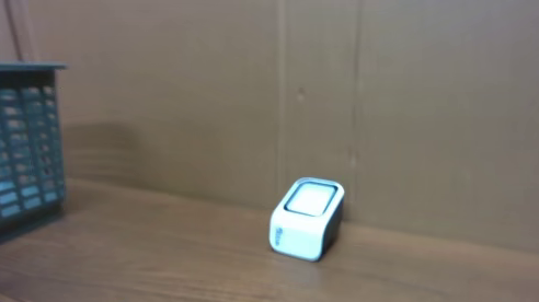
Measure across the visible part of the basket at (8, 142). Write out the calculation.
Real span ~ 26.9 cm
Opposite edges: (12, 62), (12, 229)
Apparent span = 229 - 62 = 167 px
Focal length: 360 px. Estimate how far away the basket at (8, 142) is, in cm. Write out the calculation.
Depth = focal length * real span / apparent span = 360 * 26.9 / 167 = 58.0 cm
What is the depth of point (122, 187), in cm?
86.0
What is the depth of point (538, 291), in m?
0.473
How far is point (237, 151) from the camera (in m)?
0.724
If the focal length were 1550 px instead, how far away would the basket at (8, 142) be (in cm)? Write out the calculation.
Depth = focal length * real span / apparent span = 1550 * 26.9 / 167 = 249.7 cm
